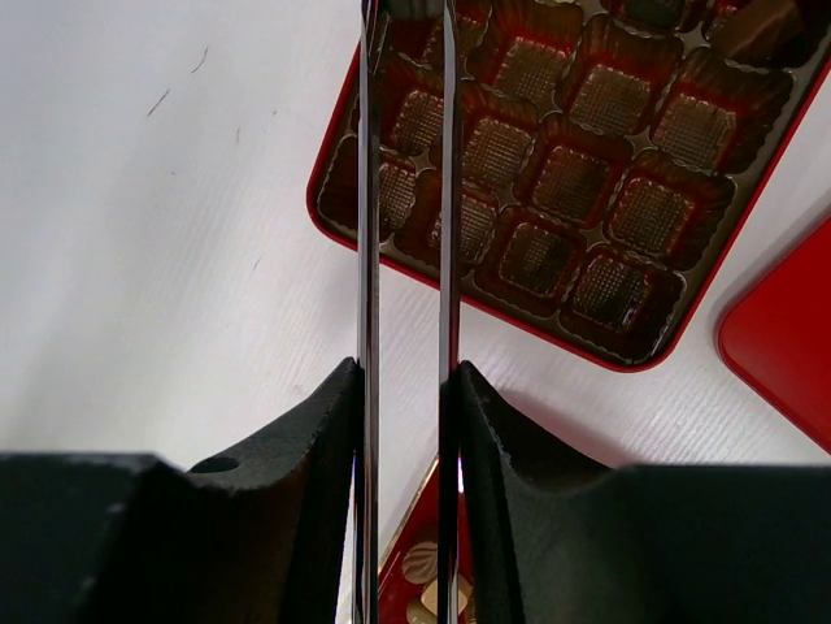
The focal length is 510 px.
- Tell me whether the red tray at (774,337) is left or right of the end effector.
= right
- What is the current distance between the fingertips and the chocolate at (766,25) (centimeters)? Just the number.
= 21.0
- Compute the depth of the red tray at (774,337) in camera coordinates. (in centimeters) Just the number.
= 24.5
